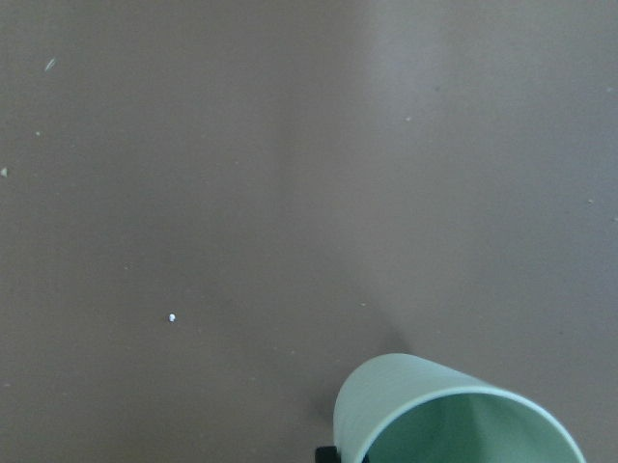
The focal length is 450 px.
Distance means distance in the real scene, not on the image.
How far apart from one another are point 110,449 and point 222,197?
0.142 meters

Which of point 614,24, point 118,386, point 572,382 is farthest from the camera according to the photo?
point 614,24

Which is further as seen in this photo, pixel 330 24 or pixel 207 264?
pixel 330 24

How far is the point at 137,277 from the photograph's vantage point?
0.238 m

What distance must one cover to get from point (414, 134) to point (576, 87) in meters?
0.108

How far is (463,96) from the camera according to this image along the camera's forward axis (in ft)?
0.870

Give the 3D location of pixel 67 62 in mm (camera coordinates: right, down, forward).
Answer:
(-133, -95, 246)

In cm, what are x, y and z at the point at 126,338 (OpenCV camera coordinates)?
(-9.6, 5.4, 23.4)

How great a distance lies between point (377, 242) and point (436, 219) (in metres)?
0.037

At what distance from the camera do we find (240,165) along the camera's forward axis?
0.817 ft

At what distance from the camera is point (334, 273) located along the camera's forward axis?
24.8 cm

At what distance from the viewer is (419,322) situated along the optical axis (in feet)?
0.819

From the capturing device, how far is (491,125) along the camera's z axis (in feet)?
0.868

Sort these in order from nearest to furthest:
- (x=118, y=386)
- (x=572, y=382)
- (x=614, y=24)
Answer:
1. (x=118, y=386)
2. (x=572, y=382)
3. (x=614, y=24)

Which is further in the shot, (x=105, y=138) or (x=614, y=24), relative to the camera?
(x=614, y=24)

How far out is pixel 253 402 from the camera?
0.774ft

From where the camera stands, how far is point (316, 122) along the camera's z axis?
0.255 metres

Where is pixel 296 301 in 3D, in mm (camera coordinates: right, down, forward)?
(-7, 37, 244)

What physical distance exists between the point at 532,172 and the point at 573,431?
149 mm

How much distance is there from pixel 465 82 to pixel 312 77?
9.1cm

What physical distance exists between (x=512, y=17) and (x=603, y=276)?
0.165m

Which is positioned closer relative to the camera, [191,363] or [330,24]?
[191,363]

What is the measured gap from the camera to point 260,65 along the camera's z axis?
25.6 cm
